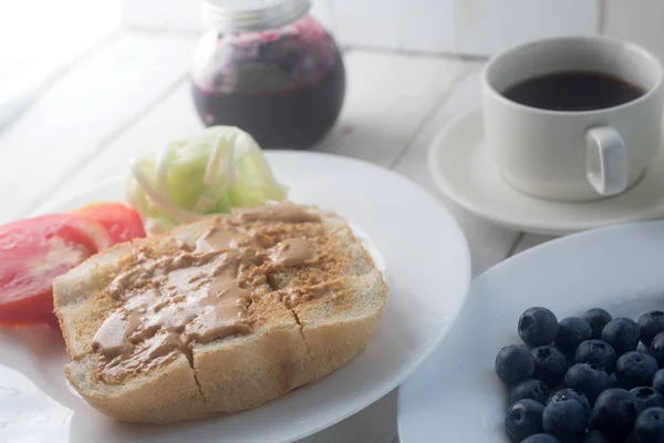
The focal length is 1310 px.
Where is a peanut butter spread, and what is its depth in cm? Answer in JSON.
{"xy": [205, 288], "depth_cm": 47.3}
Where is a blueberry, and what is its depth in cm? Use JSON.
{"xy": [614, 412], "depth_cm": 42.3}
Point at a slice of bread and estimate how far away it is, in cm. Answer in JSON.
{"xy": [229, 363], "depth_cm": 45.0}
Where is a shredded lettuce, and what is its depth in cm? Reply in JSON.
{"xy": [200, 178], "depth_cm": 56.3}
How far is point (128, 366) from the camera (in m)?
0.449
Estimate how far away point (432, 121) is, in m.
0.645
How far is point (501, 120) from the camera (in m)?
0.532
